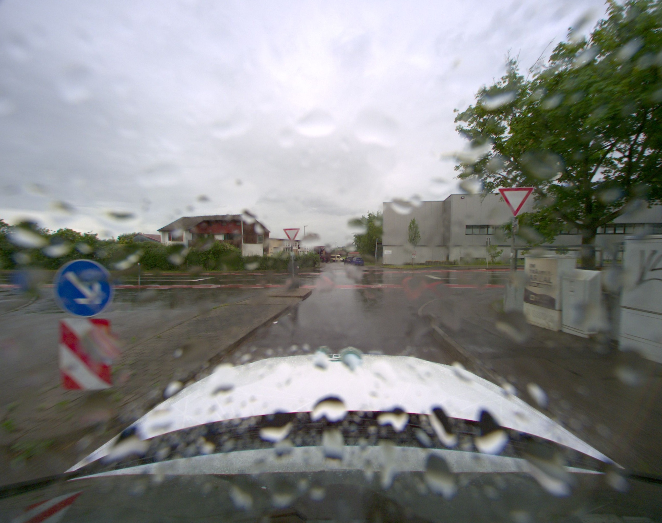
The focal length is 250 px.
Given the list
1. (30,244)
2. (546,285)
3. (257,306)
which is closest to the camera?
(546,285)

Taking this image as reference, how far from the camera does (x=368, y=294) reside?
439 inches

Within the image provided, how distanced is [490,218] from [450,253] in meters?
6.99

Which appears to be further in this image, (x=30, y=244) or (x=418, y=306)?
(x=30, y=244)

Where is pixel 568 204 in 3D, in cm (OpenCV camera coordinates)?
(762, -180, 813)

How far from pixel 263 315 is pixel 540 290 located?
626 centimetres

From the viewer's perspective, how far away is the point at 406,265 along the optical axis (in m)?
35.3

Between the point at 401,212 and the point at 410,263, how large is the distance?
9.90m

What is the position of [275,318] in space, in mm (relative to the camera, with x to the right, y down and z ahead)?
(-1556, 1514, 6461)

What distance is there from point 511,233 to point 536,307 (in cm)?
715

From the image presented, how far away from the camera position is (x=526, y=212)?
10.1 metres

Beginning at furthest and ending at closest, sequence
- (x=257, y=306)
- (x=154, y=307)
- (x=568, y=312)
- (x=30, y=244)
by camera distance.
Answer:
1. (x=30, y=244)
2. (x=257, y=306)
3. (x=568, y=312)
4. (x=154, y=307)

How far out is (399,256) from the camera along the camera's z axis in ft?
142

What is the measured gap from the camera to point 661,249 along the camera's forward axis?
122 inches

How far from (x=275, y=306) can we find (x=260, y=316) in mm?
1492

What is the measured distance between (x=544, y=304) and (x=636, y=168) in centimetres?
615

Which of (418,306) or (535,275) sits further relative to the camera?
(418,306)

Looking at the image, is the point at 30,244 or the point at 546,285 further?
the point at 30,244

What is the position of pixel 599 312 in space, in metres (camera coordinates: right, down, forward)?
(4.34, 0.85, 4.08)

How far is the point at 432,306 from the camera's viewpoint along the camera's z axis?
779 cm

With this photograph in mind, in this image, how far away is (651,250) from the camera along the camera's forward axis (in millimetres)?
3160

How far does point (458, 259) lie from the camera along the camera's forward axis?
120 ft

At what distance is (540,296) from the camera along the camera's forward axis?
15.8 ft
